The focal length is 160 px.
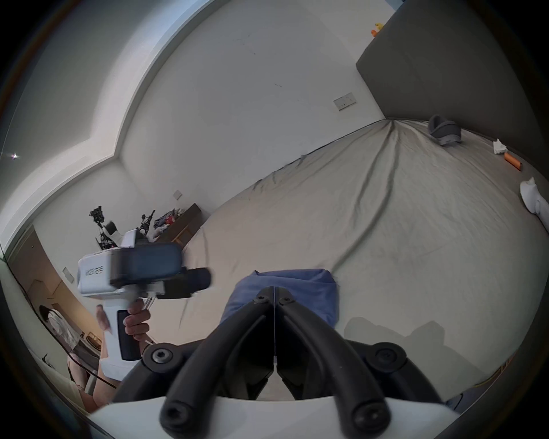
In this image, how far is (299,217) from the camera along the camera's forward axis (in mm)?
523

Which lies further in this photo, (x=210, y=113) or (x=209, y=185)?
(x=209, y=185)

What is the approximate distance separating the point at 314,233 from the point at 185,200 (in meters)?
2.101

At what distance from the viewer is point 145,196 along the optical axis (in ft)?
7.131

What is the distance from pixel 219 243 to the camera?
0.787m

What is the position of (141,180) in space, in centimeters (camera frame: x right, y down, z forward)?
(-215.9, -63.3, 200.3)

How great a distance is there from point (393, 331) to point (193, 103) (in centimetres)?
198.3

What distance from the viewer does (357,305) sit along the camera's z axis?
0.199 meters

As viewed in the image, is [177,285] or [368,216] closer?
[177,285]

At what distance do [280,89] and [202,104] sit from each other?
791 millimetres

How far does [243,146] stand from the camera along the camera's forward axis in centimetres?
142.8

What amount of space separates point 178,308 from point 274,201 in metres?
0.645

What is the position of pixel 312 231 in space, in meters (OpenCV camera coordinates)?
(0.100, 0.032, 0.420)

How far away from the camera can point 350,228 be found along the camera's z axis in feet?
1.116

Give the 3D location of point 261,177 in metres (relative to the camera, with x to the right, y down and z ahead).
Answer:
(-0.130, -0.416, 1.574)

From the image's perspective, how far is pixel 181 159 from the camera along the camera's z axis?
1.648 meters

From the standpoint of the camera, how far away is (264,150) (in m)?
1.409

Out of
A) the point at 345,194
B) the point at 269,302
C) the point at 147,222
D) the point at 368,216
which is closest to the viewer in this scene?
the point at 269,302

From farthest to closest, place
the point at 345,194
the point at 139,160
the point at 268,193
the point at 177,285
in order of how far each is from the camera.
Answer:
the point at 139,160, the point at 268,193, the point at 345,194, the point at 177,285

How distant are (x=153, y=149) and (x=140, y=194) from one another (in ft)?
3.140

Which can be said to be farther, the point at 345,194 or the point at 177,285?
the point at 345,194

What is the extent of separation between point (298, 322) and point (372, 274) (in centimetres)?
21.8

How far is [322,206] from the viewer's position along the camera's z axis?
0.485 meters
